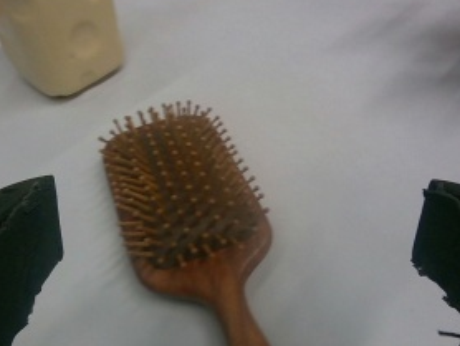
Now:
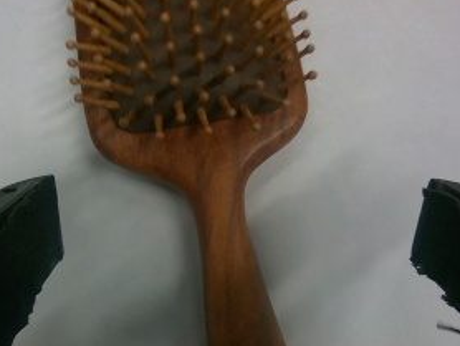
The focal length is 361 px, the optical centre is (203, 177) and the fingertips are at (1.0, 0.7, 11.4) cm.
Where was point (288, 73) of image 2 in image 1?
[253, 212]
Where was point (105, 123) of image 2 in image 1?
[146, 267]
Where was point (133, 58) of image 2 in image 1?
[159, 223]
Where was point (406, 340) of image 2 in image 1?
out of view
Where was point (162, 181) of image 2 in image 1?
[189, 297]
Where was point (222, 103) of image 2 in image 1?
[217, 237]
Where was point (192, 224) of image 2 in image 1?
[216, 323]
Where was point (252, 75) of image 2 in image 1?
[231, 218]
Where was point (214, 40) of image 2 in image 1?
[204, 203]
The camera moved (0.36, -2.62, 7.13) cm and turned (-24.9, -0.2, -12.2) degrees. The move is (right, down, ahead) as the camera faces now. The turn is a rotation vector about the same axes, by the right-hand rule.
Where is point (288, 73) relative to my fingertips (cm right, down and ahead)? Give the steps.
Same point in image 1: (253, 212)
Lens distortion: small
Corrected for the turn = (253, 212) rotated by (24.9, 0.2, 12.2) degrees = (265, 62)
Parallax in x = 265 - 288 = -23 px
Pixels from centre = 265 - 203 = 62 px
Depth = (focal length * move right - pixels from centre * move ahead) / parallax = (361 * 0.36 - 62 * 7.13) / (-23) = (129.96 - 442.06) / (-23) = -312.1 / (-23) = 13.6 cm
Right of the camera = (x - centre x) * depth / focal length = (288 - 203) * 13.6 / 361 = 3.2 cm
Down from the camera = (y - centre y) * depth / focal length = (73 - 177) * 13.6 / 361 = -3.9 cm
From the fingertips = (right, down, depth) - fingertips = (3.2, -3.9, 13.6) - (1.0, 0.7, 11.4) = (2.2, -4.6, 2.2) cm
Between the fingers? no
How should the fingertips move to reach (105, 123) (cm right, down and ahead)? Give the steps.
Same point in image 1: (146, 267)
Lens distortion: small
Corrected for the turn = (146, 267) rotated by (24.9, 0.2, 12.2) degrees = (147, 95)
Parallax in x = 147 - 105 = 42 px
Pixels from centre = 147 - 203 = -56 px
Depth = (focal length * move right - pixels from centre * move ahead) / parallax = (361 * 0.36 - (-56) * 7.13) / 42 = (129.96 - (-399.28)) / 42 = 529.24 / 42 = 12.6 cm
Right of the camera = (x - centre x) * depth / focal length = (105 - 203) * 12.6 / 361 = -3.4 cm
Down from the camera = (y - centre y) * depth / focal length = (123 - 177) * 12.6 / 361 = -1.9 cm
From the fingertips = (right, down, depth) - fingertips = (-3.4, -1.9, 12.6) - (1.0, 0.7, 11.4) = (-4.4, -2.6, 1.2) cm
Between the fingers? no
